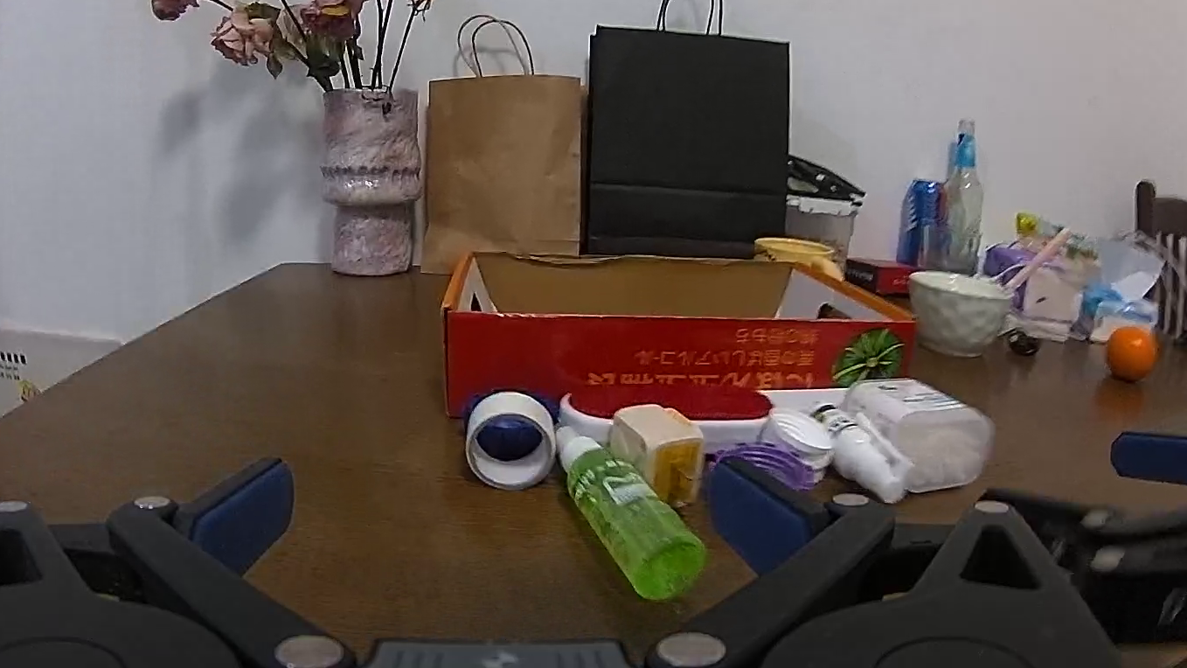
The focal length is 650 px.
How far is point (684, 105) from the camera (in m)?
0.756
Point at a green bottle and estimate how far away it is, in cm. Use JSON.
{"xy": [659, 553], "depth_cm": 23.3}
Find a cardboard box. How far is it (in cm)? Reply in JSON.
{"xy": [551, 328], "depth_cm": 39.7}
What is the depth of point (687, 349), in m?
0.400
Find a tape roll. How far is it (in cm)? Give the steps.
Location: (508, 427)
Edges: (511, 392), (511, 490)
Size in pixels = 490 - 392 = 98 px
Actual size: about 5.1 cm
Depth = focal length * actual size / size in pixels = 650 * 5.1 / 98 = 33.8 cm
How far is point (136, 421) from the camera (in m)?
0.379
